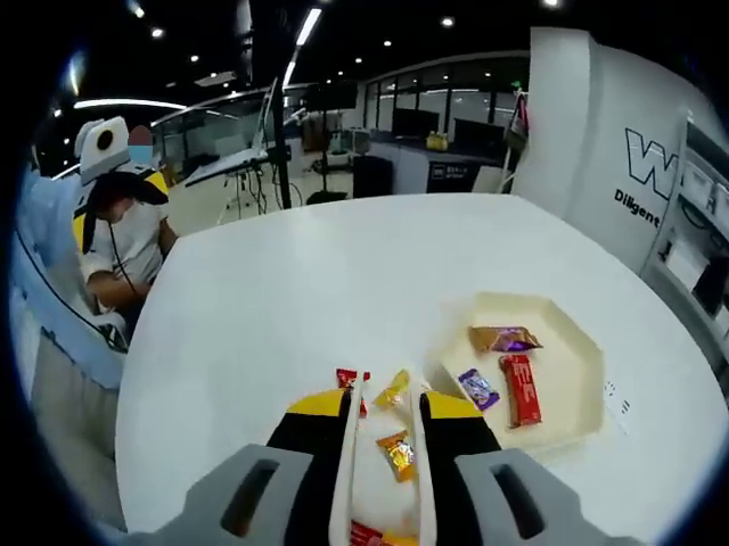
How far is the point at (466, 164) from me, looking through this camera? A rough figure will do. ~191 cm
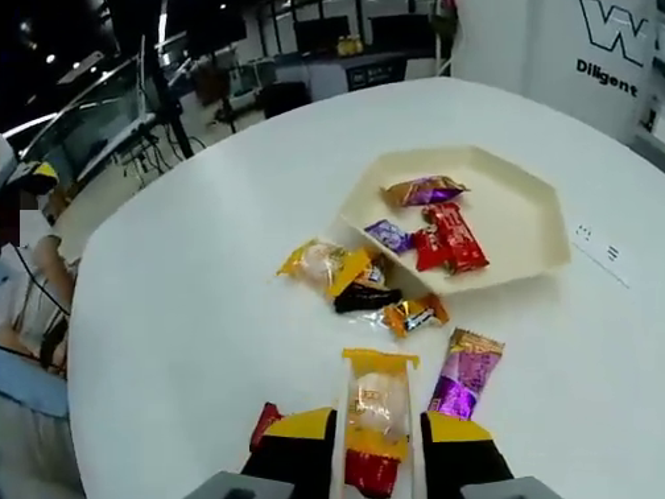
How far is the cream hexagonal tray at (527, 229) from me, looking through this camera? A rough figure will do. ~22 cm
